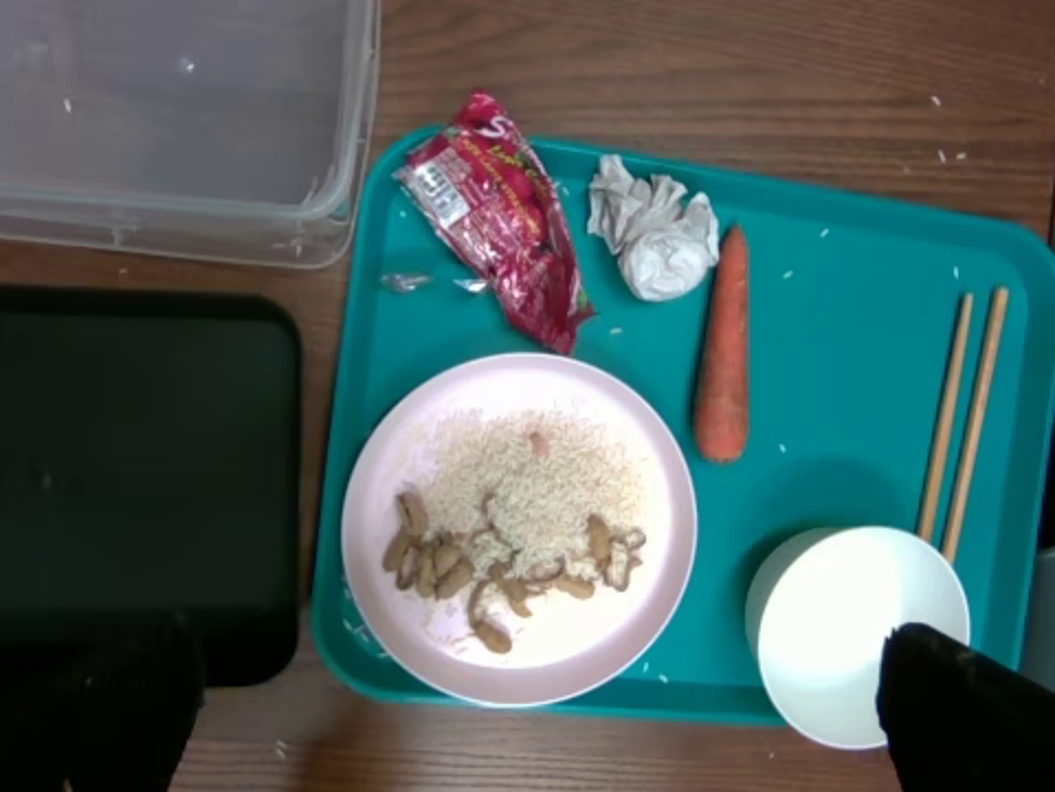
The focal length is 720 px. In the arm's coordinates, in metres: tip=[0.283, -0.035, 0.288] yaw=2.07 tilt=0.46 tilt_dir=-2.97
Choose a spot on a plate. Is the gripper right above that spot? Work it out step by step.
Plate: pixel (581, 639)
Going straight down, the gripper lands at: (453, 450)
Offset right in the picture ~ 0.070 m
Offset up in the picture ~ -0.104 m
Picture right, in the arm's axes = (cos(yaw), sin(yaw)) = (cos(2.07), sin(2.07)) = (-0.479, 0.878)
Picture up, in the arm's axes = (-sin(yaw), cos(yaw)) = (-0.878, -0.479)
Move = offset right * picture right + offset up * picture up = 0.070 * (-0.479, 0.878) + (-0.104) * (-0.878, -0.479) = (0.058, 0.111) m
Goal = tip + move = (0.283, -0.035) + (0.058, 0.111) = (0.341, 0.076) m
Length of the move = sqrt(0.058**2 + 0.111**2) = 0.125 m
Lined up (within 0.02 m)? 0.125 >= 0.02, so no
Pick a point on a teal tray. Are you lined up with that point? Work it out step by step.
Teal tray: pixel (856, 287)
Going straight down, the gripper lands at: (453, 450)
Offset right in the picture ~ 0.232 m
Offset up in the picture ~ 0.095 m
Picture right, in the arm's axes = (cos(yaw), sin(yaw)) = (cos(2.07), sin(2.07)) = (-0.479, 0.878)
Picture up, in the arm's axes = (-sin(yaw), cos(yaw)) = (-0.878, -0.479)
Move = offset right * picture right + offset up * picture up = 0.232 * (-0.479, 0.878) + 0.095 * (-0.878, -0.479) = (-0.195, 0.158) m
Goal = tip + move = (0.283, -0.035) + (-0.195, 0.158) = (0.088, 0.123) m
Length of the move = sqrt((-0.195)**2 + 0.158**2) = 0.251 m
Lined up (within 0.02 m)? 0.251 >= 0.02, so no
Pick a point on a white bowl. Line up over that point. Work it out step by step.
White bowl: pixel (851, 581)
Going straight down, the gripper lands at: (453, 450)
Offset right in the picture ~ 0.219 m
Offset up in the picture ~ -0.073 m
Picture right, in the arm's axes = (cos(yaw), sin(yaw)) = (cos(2.07), sin(2.07)) = (-0.479, 0.878)
Picture up, in the arm's axes = (-sin(yaw), cos(yaw)) = (-0.878, -0.479)
Move = offset right * picture right + offset up * picture up = 0.219 * (-0.479, 0.878) + (-0.073) * (-0.878, -0.479) = (-0.041, 0.227) m
Goal = tip + move = (0.283, -0.035) + (-0.041, 0.227) = (0.242, 0.192) m
Length of the move = sqrt((-0.041)**2 + 0.227**2) = 0.231 m
Lined up before moving (within 0.02 m)? 0.231 >= 0.02, so no
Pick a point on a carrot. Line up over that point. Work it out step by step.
Carrot: pixel (724, 381)
Going straight down, the gripper lands at: (453, 450)
Offset right in the picture ~ 0.141 m
Offset up in the picture ~ 0.038 m
Picture right, in the arm's axes = (cos(yaw), sin(yaw)) = (cos(2.07), sin(2.07)) = (-0.479, 0.878)
Picture up, in the arm's axes = (-sin(yaw), cos(yaw)) = (-0.878, -0.479)
Move = offset right * picture right + offset up * picture up = 0.141 * (-0.479, 0.878) + 0.038 * (-0.878, -0.479) = (-0.101, 0.106) m
Goal = tip + move = (0.283, -0.035) + (-0.101, 0.106) = (0.182, 0.071) m
Length of the move = sqrt((-0.101)**2 + 0.106**2) = 0.146 m
Lined up before moving (within 0.02 m)? 0.146 >= 0.02, so no
